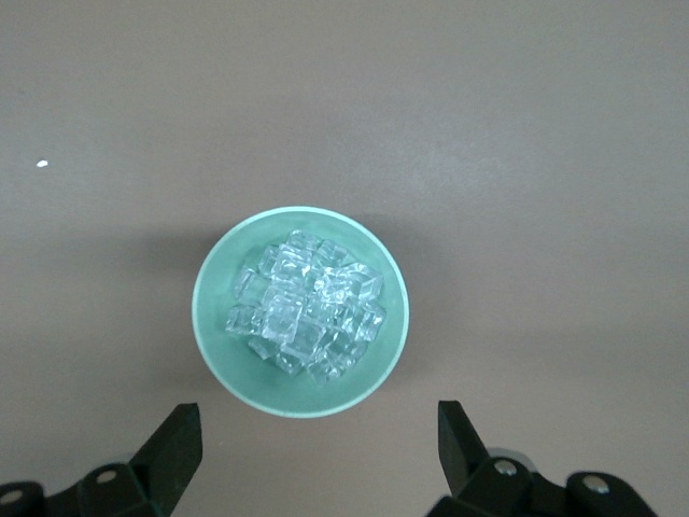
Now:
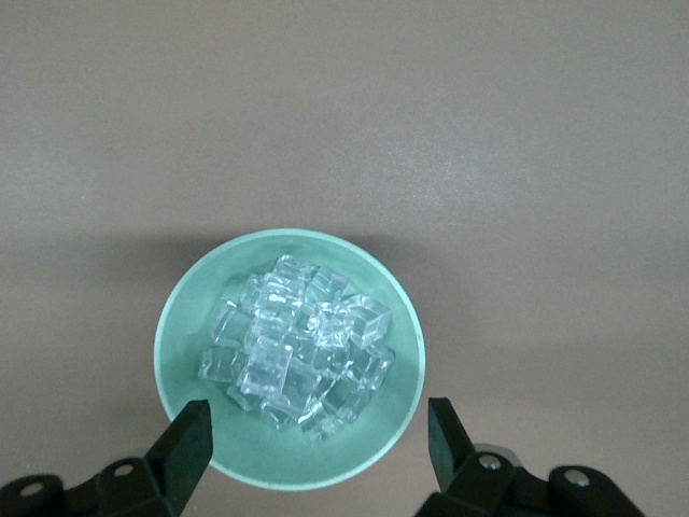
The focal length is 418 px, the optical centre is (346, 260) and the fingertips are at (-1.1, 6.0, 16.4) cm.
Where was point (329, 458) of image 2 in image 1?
[333, 393]
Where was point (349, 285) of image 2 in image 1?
[348, 255]
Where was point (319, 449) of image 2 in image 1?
[324, 387]
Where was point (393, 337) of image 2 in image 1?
[384, 298]
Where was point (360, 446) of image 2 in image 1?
[357, 383]
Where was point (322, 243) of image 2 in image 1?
[325, 219]
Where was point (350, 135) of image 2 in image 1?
[349, 130]
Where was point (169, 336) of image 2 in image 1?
[203, 295]
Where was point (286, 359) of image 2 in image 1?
[297, 312]
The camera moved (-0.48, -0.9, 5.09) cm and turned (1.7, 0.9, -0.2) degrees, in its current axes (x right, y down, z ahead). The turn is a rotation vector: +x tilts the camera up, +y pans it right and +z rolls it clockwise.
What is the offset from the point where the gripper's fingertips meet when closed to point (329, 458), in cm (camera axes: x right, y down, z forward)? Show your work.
Match in image 1: (333, 393)
Lens distortion: small
With the camera's turn undone = (333, 393) rotated by (-1.7, -0.9, 0.2) degrees = (326, 407)
Shift in y = 407 - 458 = -51 px
Pixels from centre = 407 - 260 = 147 px
Depth = (focal length · move down - pixels from centre · move ahead) / shift = (418 · (-0.9) - 147 · 5.09) / (-51) = (-376.2 - 748.23) / (-51) = -1124.43 / (-51) = 22.0 cm
Right of the camera = (x - centre x) · depth / focal length = (329 - 346) · 22.0 / 418 = -0.9 cm
Down from the camera = (y - centre y) · depth / focal length = (458 - 260) · 22.0 / 418 = 10.4 cm
Offset = (right, down, depth) - fingertips = (-0.9, 10.4, 22.0) - (-1.1, 6.0, 16.4) = (0.2, 4.4, 5.6) cm
Between the fingers? no
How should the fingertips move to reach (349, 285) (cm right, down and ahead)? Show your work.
Match in image 1: (348, 255)
Lens distortion: small
With the camera's turn undone = (348, 255) rotated by (-1.7, -0.9, 0.2) degrees = (341, 267)
Shift in y = 267 - 285 = -18 px
Pixels from centre = 267 - 260 = 7 px
Depth = (focal length · move down - pixels from centre · move ahead) / shift = (418 · (-0.9) - 7 · 5.09) / (-18) = (-376.2 - 35.63) / (-18) = -411.83 / (-18) = 22.9 cm
Right of the camera = (x - centre x) · depth / focal length = (349 - 346) · 22.9 / 418 = 0.2 cm
Down from the camera = (y - centre y) · depth / focal length = (285 - 260) · 22.9 / 418 = 1.4 cm
Offset = (right, down, depth) - fingertips = (0.2, 1.4, 22.9) - (-1.1, 6.0, 16.4) = (1.3, -4.6, 6.5) cm
Between the fingers? no
